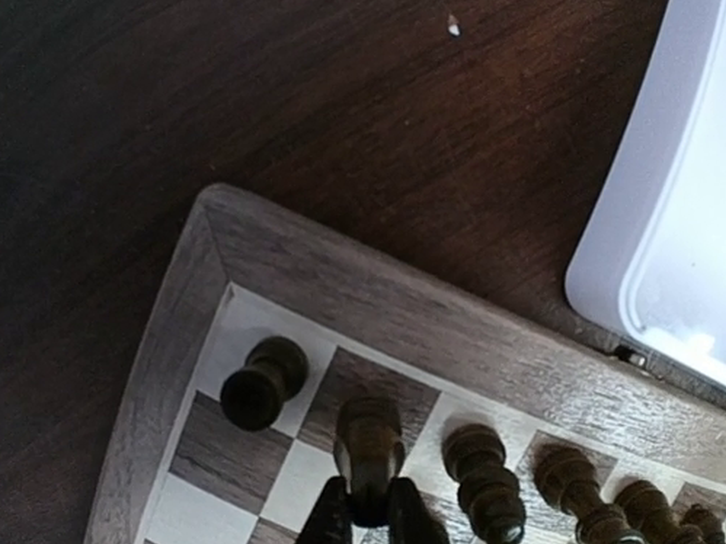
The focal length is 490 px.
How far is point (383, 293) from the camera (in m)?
0.127
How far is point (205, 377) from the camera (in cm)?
12.8
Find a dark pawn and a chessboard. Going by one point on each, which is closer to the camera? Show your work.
Dark pawn: at (271, 378), depth: about 9.8 cm
Chessboard: at (202, 498), depth: about 12.9 cm
Comparison: 9.8 < 12.9
Closer to the camera: dark pawn
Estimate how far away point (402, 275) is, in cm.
12.7
